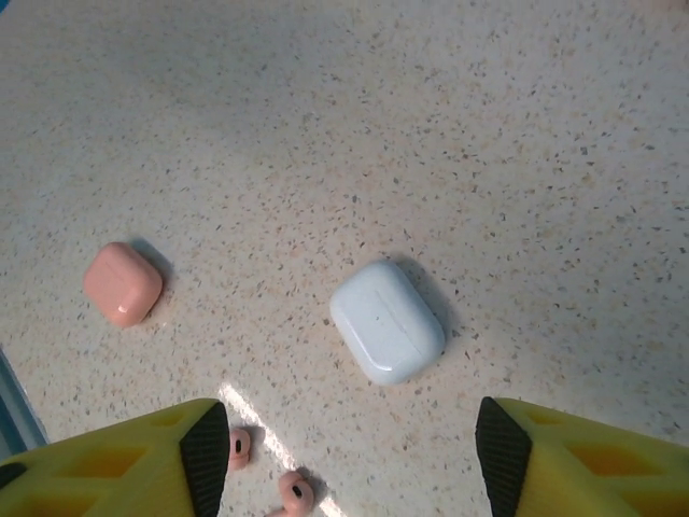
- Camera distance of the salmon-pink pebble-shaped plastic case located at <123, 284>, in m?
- 0.271 m
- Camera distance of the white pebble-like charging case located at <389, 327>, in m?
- 0.202 m
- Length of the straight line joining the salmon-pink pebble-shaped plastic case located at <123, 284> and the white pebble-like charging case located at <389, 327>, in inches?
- 7.1 in
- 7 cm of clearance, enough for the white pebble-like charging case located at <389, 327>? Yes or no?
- yes
